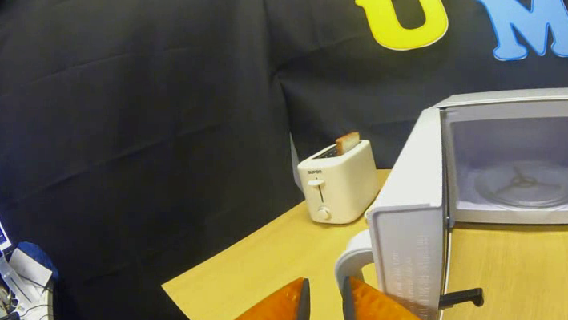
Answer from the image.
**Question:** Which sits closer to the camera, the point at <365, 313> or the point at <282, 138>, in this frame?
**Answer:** Going with the point at <365, 313>.

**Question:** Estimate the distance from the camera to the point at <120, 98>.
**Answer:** 73.7 cm, roughly.

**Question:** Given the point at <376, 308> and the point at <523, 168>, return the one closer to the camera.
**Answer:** Looks like the point at <376, 308>.

